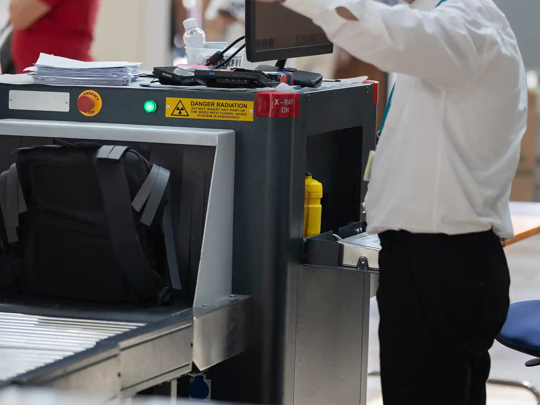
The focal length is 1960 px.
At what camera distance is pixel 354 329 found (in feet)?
16.8

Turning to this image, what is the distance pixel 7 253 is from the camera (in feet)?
13.9

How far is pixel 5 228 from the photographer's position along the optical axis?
4.10 m

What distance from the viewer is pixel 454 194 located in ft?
11.7

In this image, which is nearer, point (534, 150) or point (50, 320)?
point (50, 320)

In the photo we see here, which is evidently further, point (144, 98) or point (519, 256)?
point (519, 256)

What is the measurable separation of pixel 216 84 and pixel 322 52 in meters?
0.88

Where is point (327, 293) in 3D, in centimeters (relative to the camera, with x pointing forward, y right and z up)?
(476, 14, -22)

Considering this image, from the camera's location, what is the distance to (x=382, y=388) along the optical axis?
12.7 ft

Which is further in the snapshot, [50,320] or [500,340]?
[500,340]

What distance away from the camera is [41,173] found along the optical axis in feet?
13.3

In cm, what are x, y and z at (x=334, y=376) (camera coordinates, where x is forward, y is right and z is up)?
(495, 16, -44)

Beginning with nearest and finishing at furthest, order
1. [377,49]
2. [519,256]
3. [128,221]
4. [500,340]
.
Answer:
[377,49] → [128,221] → [500,340] → [519,256]

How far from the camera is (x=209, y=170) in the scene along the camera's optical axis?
4208 mm

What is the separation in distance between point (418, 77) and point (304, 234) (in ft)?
3.15

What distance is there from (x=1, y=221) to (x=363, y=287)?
4.20 ft

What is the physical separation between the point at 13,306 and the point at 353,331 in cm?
134

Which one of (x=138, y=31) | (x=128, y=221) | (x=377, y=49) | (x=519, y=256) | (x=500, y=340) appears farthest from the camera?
(x=138, y=31)

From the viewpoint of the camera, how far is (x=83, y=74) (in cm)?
449

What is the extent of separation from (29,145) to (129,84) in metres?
0.29

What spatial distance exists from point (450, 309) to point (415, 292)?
7 cm

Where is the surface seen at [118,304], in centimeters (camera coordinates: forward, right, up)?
(407, -31, -21)

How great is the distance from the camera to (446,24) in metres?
3.33
